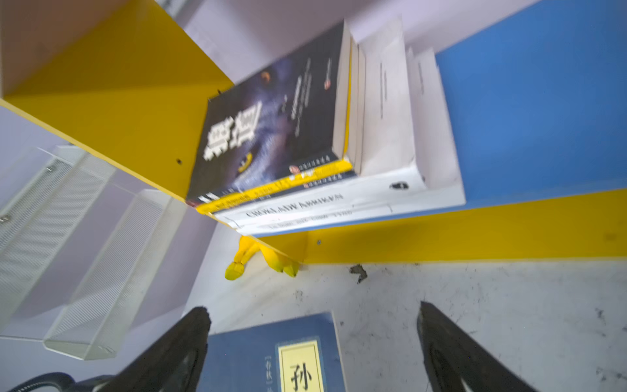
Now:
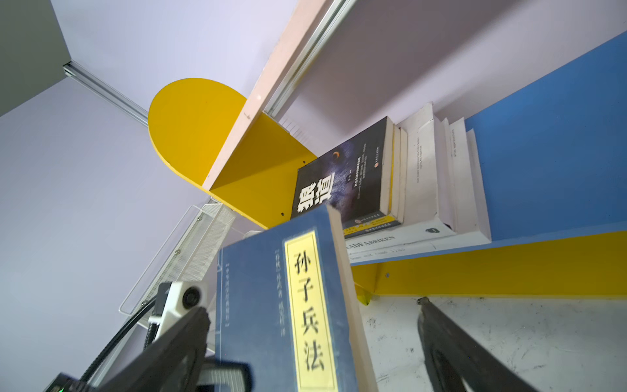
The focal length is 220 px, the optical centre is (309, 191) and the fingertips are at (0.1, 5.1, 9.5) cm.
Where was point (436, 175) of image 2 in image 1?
[410, 109]
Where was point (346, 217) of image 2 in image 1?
[276, 162]
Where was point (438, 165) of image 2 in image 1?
[412, 96]
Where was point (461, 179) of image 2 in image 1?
[432, 122]
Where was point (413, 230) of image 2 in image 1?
[373, 184]
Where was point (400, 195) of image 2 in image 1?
[357, 134]
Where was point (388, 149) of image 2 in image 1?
[345, 66]
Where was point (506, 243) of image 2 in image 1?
[480, 204]
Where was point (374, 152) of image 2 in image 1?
[324, 67]
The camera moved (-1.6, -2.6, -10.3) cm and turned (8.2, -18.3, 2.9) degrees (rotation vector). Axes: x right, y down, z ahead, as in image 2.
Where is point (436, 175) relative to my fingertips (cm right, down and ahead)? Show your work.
In image 1: (410, 109)
Lens distortion: small
With the camera's turn undone = (410, 109) rotated by (-8.2, 18.3, -2.9) degrees = (500, 121)
Parallax in x = 500 - 436 = 64 px
Pixels from centre = 500 - 309 = 191 px
Depth = (focal length * move right - pixels from centre * move ahead) / parallax = (220 * (-1.6) - 191 * (-10.3)) / 64 = (-352 - (-1967.3)) / 64 = 1615.3 / 64 = 25.2 cm
Right of the camera = (x - centre x) * depth / focal length = (436 - 309) * 25.2 / 220 = 14.5 cm
Down from the camera = (y - centre y) * depth / focal length = (175 - 191) * 25.2 / 220 = -1.8 cm
Offset = (right, down, depth) - fingertips = (14.5, -1.8, 25.2) - (0.1, 5.1, 9.5) = (14.4, -6.9, 15.7) cm
Would closing now pinch that exact spot? no
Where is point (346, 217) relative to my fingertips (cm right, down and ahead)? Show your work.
In image 1: (276, 162)
Lens distortion: small, but non-square pixels can throw off triangulation
Depth by eye ≈ 28.4 cm
Right of the camera ≈ 4.7 cm
Down from the camera ≈ 3.1 cm
Offset = (right, down, depth) - fingertips = (4.7, 3.1, 28.4) - (0.1, 5.1, 9.5) = (4.6, -2.0, 18.9) cm
Would closing now pinch that exact spot? no
